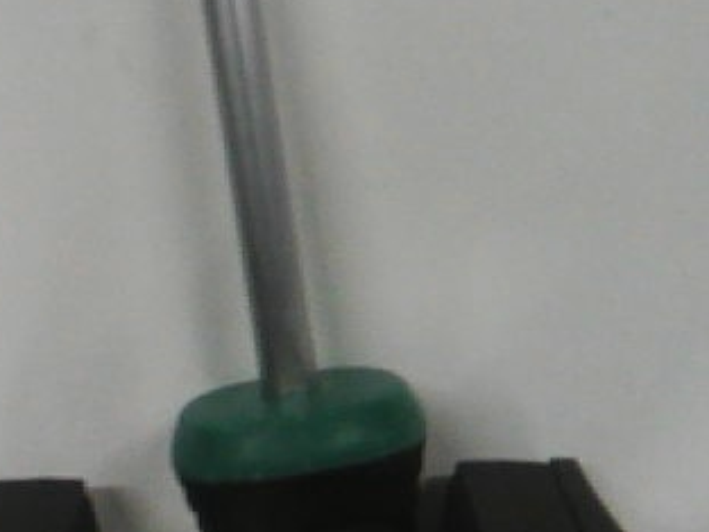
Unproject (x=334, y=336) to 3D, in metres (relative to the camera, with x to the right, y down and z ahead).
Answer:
(-0.002, 0.008, 0.135)

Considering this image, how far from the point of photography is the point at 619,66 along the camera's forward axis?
0.438 ft

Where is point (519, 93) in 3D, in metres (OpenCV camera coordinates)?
(0.019, -0.020, 0.134)

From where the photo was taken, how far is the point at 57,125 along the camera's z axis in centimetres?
13.2

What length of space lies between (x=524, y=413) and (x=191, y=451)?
0.044 meters

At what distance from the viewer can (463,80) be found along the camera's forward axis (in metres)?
0.133

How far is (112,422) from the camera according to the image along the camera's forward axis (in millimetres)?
136

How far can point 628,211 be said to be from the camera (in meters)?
0.136

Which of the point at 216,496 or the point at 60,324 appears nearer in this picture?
the point at 216,496

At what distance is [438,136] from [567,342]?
0.096 feet

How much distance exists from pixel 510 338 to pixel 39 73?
65 mm

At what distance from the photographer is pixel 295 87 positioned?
131 millimetres

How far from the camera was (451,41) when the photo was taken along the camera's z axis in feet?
0.436

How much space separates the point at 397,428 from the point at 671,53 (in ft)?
0.182

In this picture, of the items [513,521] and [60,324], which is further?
[60,324]

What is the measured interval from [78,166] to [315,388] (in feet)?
0.133

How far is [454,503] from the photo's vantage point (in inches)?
4.29

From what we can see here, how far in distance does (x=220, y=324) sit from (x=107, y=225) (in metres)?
0.018

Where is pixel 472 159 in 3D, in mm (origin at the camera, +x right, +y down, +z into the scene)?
(14, -13, 135)

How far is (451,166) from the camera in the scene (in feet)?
0.442
